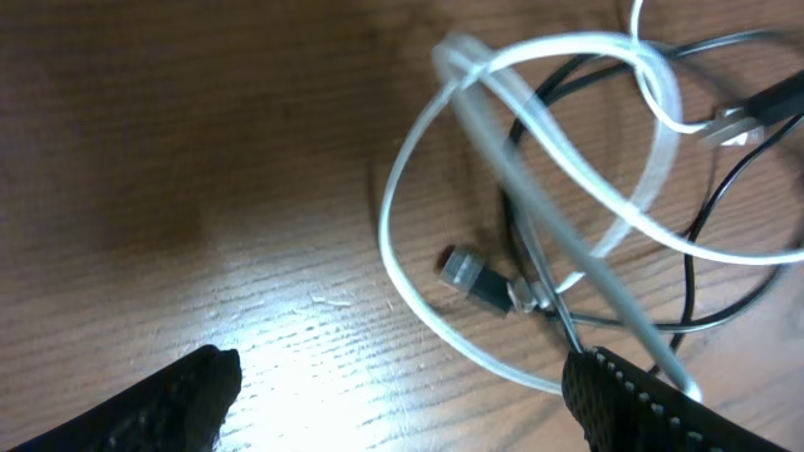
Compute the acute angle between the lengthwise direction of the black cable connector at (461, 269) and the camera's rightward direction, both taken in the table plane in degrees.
34 degrees
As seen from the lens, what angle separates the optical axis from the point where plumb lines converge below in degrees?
22 degrees
